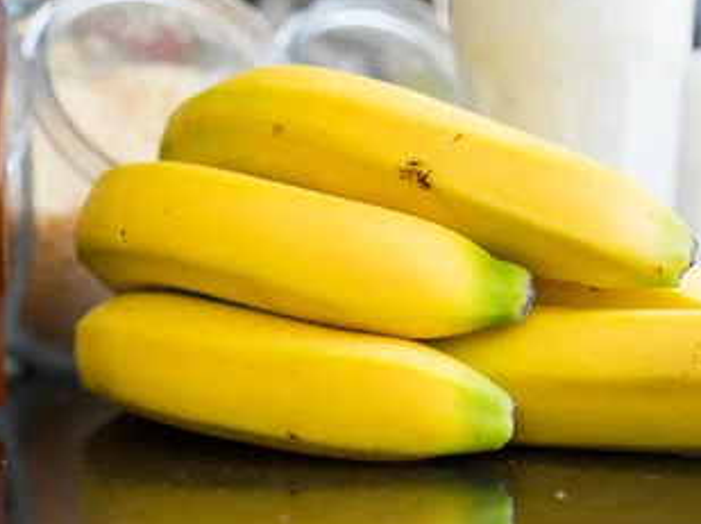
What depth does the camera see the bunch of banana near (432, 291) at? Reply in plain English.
0.394 meters.
